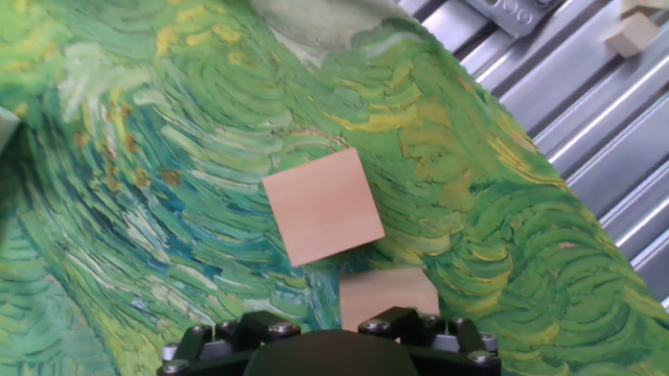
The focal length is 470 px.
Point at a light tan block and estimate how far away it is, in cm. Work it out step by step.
Location: (319, 193)
Endpoints: (277, 223), (370, 191)
Size in pixels = √((370 − 277)² + (223 − 191)²) = 98 px
True size ≈ 6.0 cm
Distance from the camera = focal length × true size ÷ size in pixels = 470 × 6.0 ÷ 98 = 28.8 cm
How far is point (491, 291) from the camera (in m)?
0.347
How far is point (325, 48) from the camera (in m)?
0.337
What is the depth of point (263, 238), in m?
0.344
